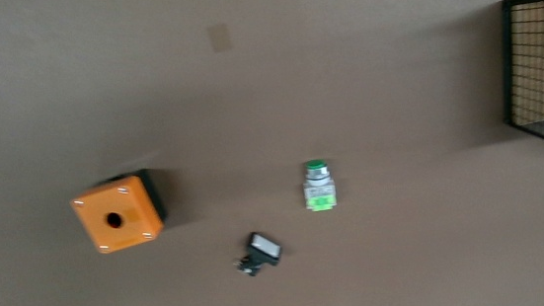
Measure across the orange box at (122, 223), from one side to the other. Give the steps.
Real span ≈ 8.1 cm
Edges: (108, 183), (131, 245)
Span in pixels = sqrt((131 - 108)^2 + (245 - 183)^2) = 66 px
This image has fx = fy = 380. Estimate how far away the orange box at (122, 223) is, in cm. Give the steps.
Distance from the camera = focal length * real span / span in pixels = 380 * 8.1 / 66 = 46.6 cm
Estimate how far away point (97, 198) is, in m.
0.451
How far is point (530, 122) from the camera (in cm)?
49.8
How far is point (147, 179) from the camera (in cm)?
50.4
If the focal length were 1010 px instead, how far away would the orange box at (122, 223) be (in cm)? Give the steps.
Distance from the camera = focal length * real span / span in pixels = 1010 * 8.1 / 66 = 124.0 cm
